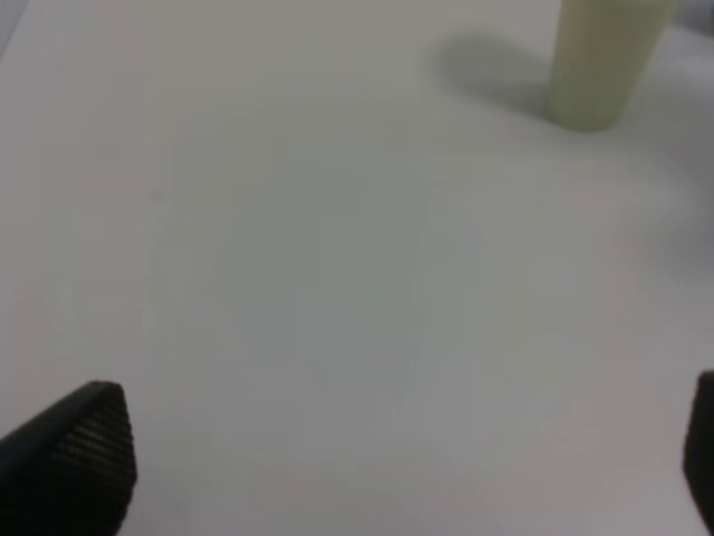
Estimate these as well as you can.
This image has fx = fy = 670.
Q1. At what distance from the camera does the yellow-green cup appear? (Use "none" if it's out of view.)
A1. Approximately 38.0 centimetres.

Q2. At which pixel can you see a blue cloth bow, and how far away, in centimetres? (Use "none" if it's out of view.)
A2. none

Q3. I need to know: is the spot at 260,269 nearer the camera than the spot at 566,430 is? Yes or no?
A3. No.

